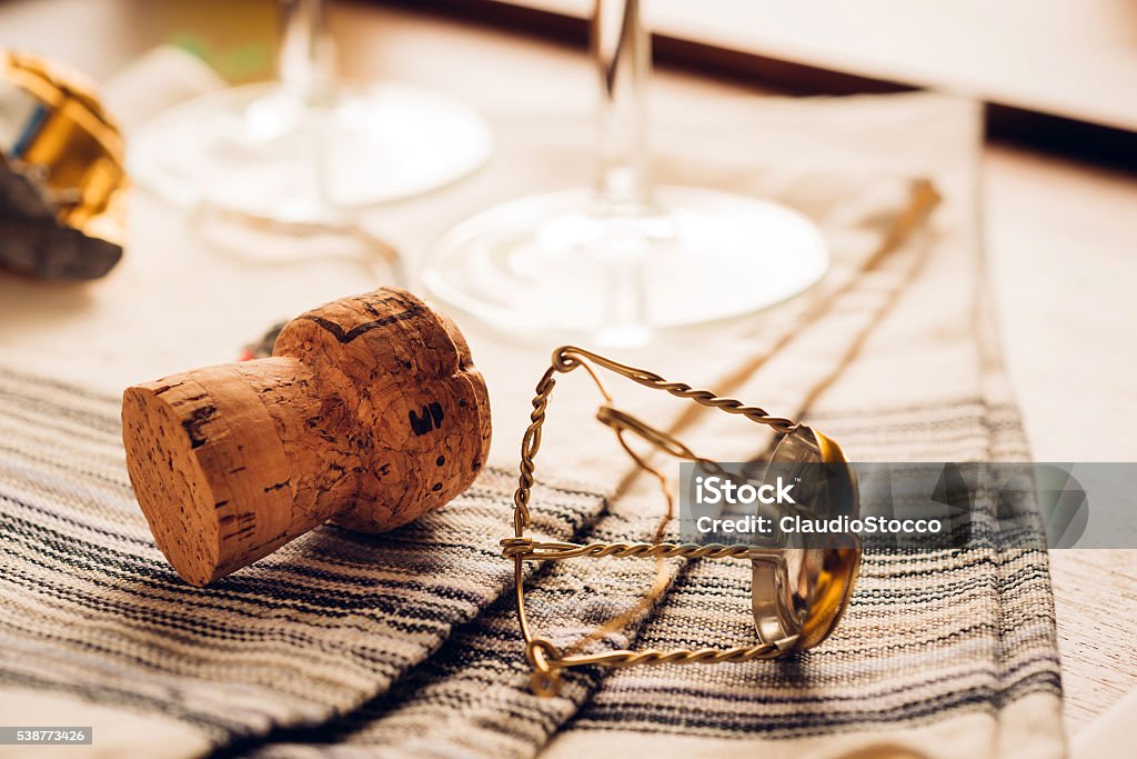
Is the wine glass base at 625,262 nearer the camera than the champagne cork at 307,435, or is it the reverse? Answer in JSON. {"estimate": "champagne cork"}
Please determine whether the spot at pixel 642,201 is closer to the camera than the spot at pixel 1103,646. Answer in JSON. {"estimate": false}
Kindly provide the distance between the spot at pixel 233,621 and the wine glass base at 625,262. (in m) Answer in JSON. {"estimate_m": 0.110}
